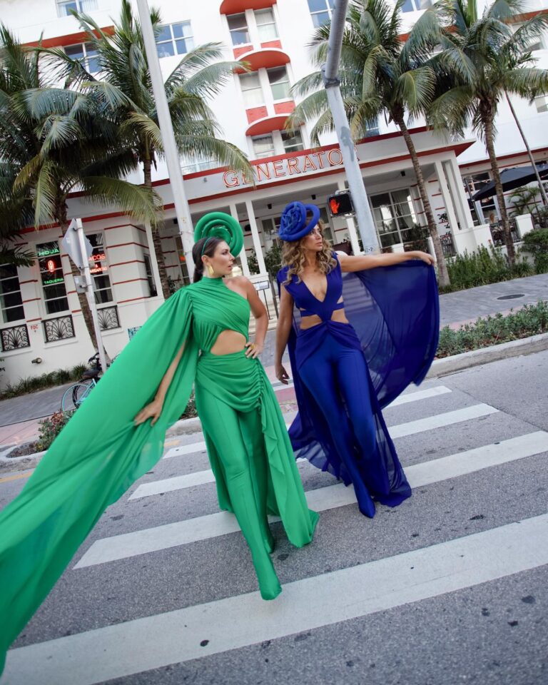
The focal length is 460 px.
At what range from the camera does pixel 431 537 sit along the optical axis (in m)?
2.67

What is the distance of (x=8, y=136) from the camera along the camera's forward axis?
12805mm

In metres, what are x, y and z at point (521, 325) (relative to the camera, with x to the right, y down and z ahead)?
(4.02, -0.28, 7.43)

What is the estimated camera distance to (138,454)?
2426 mm

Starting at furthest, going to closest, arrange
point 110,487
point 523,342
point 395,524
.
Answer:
1. point 523,342
2. point 395,524
3. point 110,487

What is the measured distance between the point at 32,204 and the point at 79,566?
44.7 ft

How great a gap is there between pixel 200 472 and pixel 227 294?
255 cm

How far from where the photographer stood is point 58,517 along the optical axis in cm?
205

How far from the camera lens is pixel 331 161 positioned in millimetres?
16938

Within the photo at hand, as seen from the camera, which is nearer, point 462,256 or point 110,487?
point 110,487

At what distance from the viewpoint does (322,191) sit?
19094mm

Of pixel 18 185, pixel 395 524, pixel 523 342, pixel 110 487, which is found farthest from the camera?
pixel 18 185

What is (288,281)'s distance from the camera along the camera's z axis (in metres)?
3.29

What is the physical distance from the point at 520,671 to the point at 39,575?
1.92 meters

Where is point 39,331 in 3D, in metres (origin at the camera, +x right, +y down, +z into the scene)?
(-8.38, -0.40, 16.41)

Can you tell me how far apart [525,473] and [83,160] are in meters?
14.4

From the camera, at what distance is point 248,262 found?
1828 cm

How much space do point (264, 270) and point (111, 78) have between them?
7587 millimetres

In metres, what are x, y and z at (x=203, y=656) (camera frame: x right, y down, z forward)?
(-0.32, 1.41, 2.06)

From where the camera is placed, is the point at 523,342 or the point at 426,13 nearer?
the point at 523,342

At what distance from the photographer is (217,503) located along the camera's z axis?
3844 mm

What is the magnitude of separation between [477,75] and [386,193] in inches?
269
